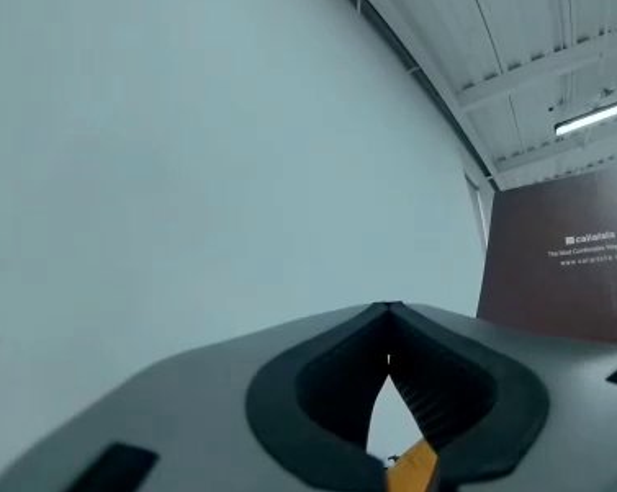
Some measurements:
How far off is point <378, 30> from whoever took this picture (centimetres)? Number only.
121.1
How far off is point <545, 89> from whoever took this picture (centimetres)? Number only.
133.9
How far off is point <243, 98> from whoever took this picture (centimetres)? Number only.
53.4
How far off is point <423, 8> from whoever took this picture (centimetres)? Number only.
102.3
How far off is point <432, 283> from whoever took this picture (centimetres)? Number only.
102.1
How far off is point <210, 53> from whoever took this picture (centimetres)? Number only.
47.7
